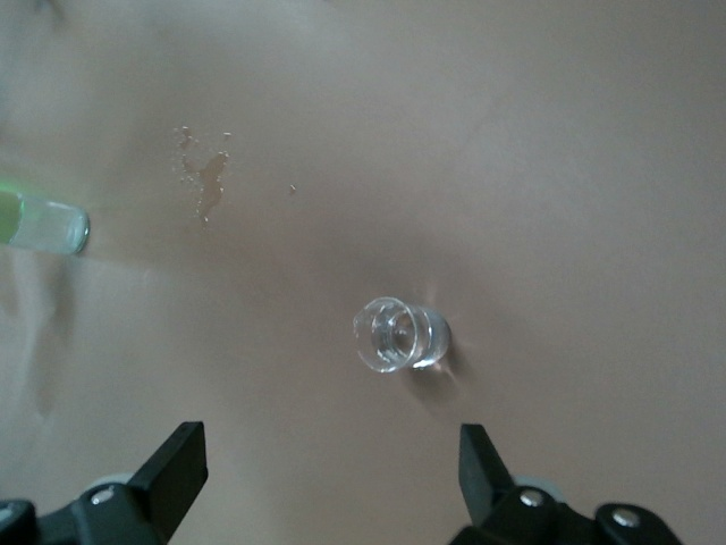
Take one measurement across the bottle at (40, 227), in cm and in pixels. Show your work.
Physical size ~ 6.9 cm
Edge pixels: (35, 249), (47, 200)
Apparent size = sqrt((47 - 35)**2 + (249 - 200)**2) = 50 px
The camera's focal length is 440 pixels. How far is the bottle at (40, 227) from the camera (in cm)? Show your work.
Depth = focal length * physical size / apparent size = 440 * 6.9 / 50 = 60.7 cm
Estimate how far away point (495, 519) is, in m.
0.10
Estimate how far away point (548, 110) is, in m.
0.30
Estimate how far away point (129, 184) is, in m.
0.59
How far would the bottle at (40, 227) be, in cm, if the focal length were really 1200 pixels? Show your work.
Depth = focal length * physical size / apparent size = 1200 * 6.9 / 50 = 165.6 cm
